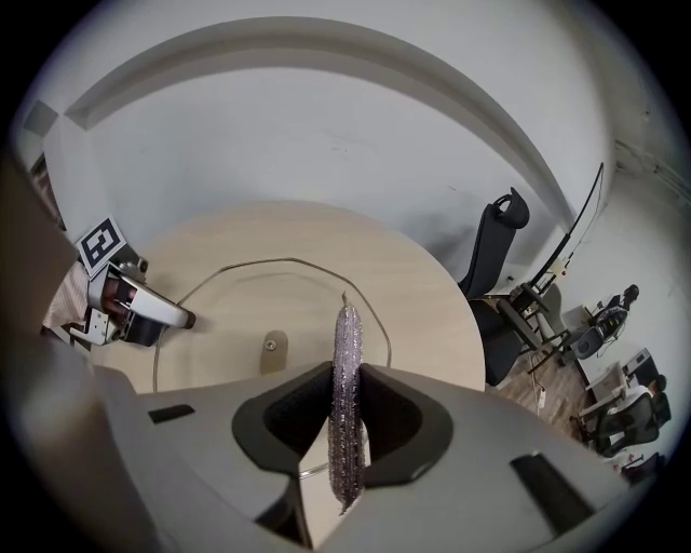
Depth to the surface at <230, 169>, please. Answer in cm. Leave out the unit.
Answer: 54.3
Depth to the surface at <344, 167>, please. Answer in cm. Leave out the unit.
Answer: 66.1
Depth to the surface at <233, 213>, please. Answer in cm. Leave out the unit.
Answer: 52.3
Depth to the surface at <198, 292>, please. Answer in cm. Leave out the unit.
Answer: 26.6
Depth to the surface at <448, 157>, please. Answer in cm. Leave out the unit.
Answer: 65.7
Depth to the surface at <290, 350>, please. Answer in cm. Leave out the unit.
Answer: 23.5
